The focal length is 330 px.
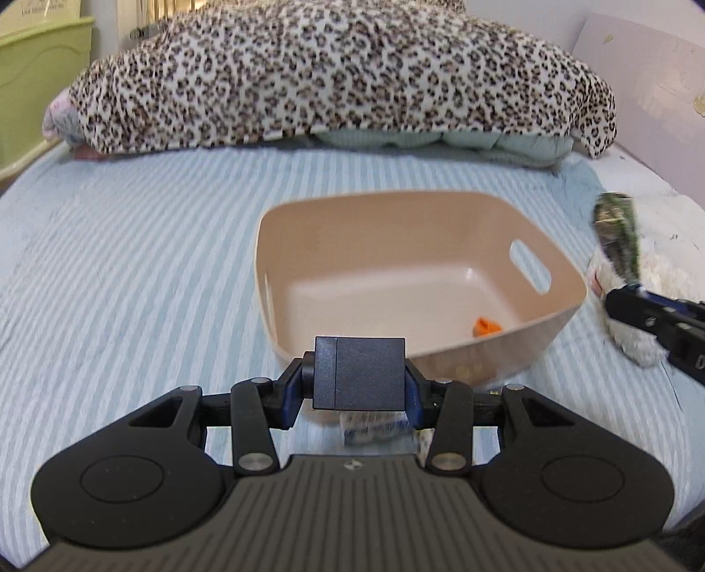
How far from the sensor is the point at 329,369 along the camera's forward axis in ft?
0.399

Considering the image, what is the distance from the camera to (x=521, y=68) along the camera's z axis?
0.545m

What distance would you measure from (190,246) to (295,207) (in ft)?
0.626

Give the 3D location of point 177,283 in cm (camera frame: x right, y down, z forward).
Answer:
(-21.8, -0.4, 36.7)

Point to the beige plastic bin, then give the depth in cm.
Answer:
[569, 308], 23.6 cm

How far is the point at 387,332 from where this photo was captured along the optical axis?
356mm

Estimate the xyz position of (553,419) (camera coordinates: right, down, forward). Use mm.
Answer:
(56, 37, 74)

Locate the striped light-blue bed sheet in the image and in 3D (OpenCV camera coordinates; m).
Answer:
(132, 286), at (-0.282, 0.000, 0.353)

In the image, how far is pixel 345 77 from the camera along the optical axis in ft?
1.823

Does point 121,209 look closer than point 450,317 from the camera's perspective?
No

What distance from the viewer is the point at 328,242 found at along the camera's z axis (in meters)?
0.368

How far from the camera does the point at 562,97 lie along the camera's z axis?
561 millimetres

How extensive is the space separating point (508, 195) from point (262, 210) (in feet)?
1.569

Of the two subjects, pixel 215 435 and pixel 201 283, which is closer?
pixel 215 435

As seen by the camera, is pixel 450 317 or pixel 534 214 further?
pixel 534 214

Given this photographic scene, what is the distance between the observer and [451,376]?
246mm

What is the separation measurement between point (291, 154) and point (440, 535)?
0.692 m

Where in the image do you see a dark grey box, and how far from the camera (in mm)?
[359,374], 121 mm

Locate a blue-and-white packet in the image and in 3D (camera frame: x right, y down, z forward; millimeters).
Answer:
(375, 429), at (17, 113, 242)

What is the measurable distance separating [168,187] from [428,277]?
493mm

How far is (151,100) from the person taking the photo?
549 mm
